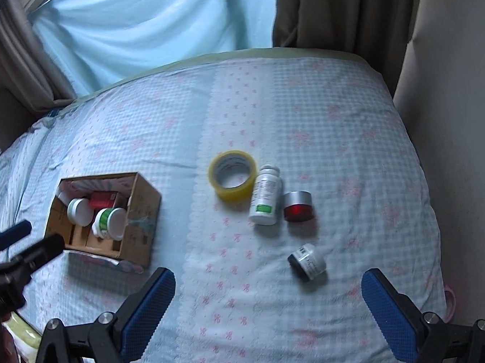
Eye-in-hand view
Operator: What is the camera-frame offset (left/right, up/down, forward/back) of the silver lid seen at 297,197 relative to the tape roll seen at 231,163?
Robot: Right by 124mm, down by 74mm and back by 80mm.
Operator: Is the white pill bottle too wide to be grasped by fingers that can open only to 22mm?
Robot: Yes.
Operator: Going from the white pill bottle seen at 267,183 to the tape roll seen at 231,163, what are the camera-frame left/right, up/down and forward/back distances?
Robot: Left by 74mm, up by 49mm and forward by 62mm.
